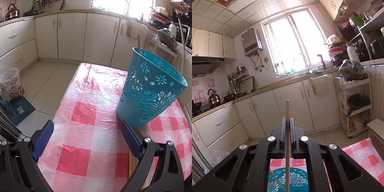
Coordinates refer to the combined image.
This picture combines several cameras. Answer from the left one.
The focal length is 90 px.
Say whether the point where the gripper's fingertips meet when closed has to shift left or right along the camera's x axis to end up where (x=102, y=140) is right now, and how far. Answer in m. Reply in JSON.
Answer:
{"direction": "right", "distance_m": 0.029}

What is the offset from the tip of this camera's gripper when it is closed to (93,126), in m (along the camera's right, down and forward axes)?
(0.009, 0.033, 0.065)

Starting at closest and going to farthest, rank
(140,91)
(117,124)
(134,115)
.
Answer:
(140,91) → (134,115) → (117,124)

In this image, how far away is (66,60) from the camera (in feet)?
3.86

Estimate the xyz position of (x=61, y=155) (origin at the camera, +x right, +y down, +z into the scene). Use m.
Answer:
(-0.062, 0.111, 0.134)

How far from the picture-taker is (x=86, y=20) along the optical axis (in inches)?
30.06

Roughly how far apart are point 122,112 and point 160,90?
10.8 cm

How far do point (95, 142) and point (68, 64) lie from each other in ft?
4.00

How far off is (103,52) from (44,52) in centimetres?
87.2

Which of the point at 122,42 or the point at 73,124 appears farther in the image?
the point at 122,42

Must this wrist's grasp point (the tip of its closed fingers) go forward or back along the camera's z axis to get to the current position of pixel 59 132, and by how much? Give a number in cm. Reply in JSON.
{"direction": "forward", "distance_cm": 3.6}

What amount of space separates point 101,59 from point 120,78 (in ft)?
2.88

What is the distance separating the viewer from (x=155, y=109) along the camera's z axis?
0.14 metres

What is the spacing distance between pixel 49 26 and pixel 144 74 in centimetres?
127.2

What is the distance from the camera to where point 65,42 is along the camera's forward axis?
0.98 meters

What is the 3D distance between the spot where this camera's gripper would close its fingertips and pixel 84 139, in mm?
67

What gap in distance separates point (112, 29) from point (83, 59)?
22.01 inches

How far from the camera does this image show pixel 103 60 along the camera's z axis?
3.705 feet

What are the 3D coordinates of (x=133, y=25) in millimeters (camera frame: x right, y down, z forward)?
(403, -701, 647)

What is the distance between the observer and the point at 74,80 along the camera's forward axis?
0.924 ft

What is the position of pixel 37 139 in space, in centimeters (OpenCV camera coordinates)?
(-5.3, 4.1, 6.5)

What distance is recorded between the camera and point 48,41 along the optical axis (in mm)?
960

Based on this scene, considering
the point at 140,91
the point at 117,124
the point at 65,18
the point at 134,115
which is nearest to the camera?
the point at 140,91

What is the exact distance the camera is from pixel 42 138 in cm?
7.3

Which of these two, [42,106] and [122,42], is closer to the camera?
[42,106]

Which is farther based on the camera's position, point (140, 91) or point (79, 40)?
point (79, 40)

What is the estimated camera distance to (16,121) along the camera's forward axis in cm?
47.7
